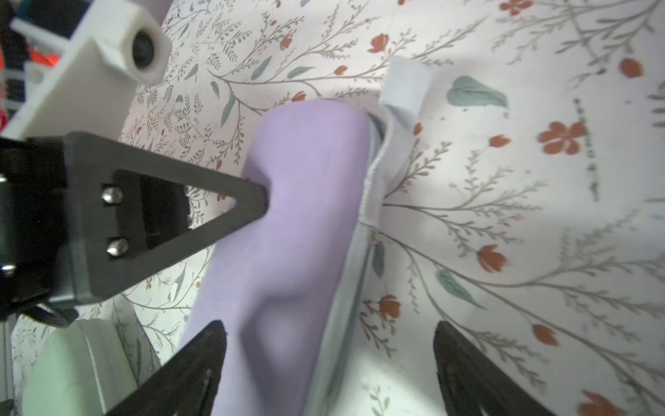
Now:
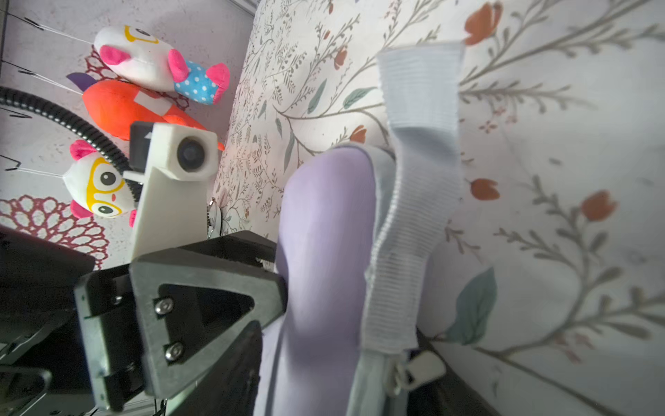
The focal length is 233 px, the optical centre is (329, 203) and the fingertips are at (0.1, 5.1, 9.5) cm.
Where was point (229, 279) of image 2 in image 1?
[209, 178]
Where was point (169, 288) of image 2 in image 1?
[119, 180]
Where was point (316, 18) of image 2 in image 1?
[263, 7]
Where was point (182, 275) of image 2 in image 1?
[151, 163]
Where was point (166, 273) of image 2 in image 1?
[128, 157]
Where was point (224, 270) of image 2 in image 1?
[205, 169]
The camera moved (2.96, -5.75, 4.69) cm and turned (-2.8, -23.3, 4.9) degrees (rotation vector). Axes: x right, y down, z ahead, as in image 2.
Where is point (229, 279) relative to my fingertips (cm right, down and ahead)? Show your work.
Same point in image 1: (209, 178)
Lens distortion: small
Corrected for the turn = (209, 178) rotated by (2.8, 23.3, -4.9) degrees = (311, 175)
Parallax in y = 175 − 279 = -104 px
Pixels from centre = 175 − 203 = -28 px
Depth = (focal length × move down − pixels from centre × move ahead) / parallax = (233 × (-5.75) − (-28) × 4.69) / (-104) = (-1339.75 − (-131.32)) / (-104) = -1208.43 / (-104) = 11.6 cm
Right of the camera ≈ -5.0 cm
Down from the camera ≈ 3.5 cm
From the fingertips = (right, down, depth) − fingertips = (-5.0, 3.5, 11.6) − (0.1, 5.1, 9.5) = (-5.1, -1.6, 2.1) cm
Between the fingers? no
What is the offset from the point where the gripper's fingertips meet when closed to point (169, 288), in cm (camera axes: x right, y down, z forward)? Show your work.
Same point in image 1: (119, 180)
Lens distortion: small
Corrected for the turn = (119, 180) rotated by (2.8, 23.3, -4.9) degrees = (248, 185)
Parallax in y = 185 − 288 = -103 px
Pixels from centre = 185 − 203 = -18 px
Depth = (focal length × move down − pixels from centre × move ahead) / parallax = (233 × (-5.75) − (-18) × 4.69) / (-103) = (-1339.75 − (-84.42)) / (-103) = -1255.33 / (-103) = 12.2 cm
Right of the camera ≈ -8.4 cm
Down from the camera ≈ 4.2 cm
From the fingertips = (right, down, depth) − fingertips = (-8.4, 4.2, 12.2) − (0.1, 5.1, 9.5) = (-8.5, -0.9, 2.7) cm
Between the fingers? no
